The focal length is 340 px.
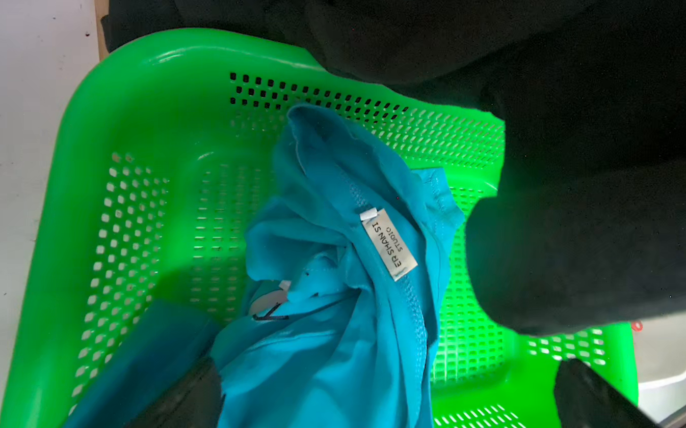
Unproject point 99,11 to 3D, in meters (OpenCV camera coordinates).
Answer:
(-0.172, -0.136, 0.256)

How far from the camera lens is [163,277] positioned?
251mm

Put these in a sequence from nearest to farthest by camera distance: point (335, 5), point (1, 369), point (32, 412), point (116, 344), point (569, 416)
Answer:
point (569, 416)
point (32, 412)
point (335, 5)
point (116, 344)
point (1, 369)

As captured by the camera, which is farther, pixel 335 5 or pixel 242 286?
pixel 242 286

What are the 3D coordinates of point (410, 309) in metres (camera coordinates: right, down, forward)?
(0.038, 0.048, 0.188)

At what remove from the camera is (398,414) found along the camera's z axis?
172mm

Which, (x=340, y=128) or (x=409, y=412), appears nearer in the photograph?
(x=409, y=412)

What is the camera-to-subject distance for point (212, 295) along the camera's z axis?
0.867ft

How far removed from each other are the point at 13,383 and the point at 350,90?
0.659 feet

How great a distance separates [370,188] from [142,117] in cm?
13.3

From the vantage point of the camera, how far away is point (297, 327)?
20.8 cm

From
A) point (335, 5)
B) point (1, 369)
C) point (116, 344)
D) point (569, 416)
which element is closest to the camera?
point (569, 416)

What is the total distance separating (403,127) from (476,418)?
0.232 meters

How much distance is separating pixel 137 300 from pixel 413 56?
0.204m

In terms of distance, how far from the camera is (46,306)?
160 mm

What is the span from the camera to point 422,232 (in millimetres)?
213

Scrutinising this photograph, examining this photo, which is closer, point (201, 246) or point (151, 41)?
point (151, 41)

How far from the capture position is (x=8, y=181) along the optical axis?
24.5 centimetres

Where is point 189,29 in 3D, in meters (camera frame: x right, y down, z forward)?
(-0.082, -0.095, 0.190)

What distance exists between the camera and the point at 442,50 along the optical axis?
0.406ft

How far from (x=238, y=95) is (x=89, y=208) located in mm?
100

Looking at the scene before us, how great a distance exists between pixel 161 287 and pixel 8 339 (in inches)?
3.23

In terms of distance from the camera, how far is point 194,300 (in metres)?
0.261
